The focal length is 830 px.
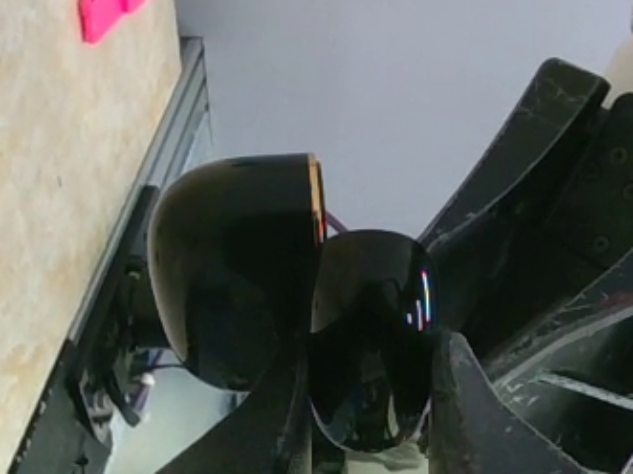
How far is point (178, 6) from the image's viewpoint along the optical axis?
30.93 inches

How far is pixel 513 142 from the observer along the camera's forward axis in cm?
24.7

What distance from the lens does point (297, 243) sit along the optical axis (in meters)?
0.136

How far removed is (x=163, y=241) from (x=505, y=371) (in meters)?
0.090

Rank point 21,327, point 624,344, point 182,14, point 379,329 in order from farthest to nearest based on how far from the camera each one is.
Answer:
point 182,14, point 21,327, point 624,344, point 379,329

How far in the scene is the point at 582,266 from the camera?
0.244m

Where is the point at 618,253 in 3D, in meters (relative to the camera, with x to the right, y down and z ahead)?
(0.089, 0.005, 0.238)

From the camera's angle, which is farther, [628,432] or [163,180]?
[163,180]

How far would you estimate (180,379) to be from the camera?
792 millimetres

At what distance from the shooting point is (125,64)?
59.2cm

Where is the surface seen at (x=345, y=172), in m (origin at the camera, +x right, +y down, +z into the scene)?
(0.032, -0.069, 0.890)

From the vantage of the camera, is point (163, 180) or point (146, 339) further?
point (163, 180)

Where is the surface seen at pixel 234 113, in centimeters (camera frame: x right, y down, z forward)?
(-8.3, -12.6, 85.6)

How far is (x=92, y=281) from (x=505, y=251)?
0.366 m

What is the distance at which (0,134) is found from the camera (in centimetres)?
40.8

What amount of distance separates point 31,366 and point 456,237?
30.9cm

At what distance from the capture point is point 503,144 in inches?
9.73

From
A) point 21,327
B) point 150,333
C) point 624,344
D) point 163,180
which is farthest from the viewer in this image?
point 163,180

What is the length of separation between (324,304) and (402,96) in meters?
0.716

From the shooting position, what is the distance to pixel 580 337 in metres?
0.212

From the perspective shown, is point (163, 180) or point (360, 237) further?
point (163, 180)

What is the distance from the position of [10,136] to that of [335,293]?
1.097 ft

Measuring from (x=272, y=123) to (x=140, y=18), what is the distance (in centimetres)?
26.0
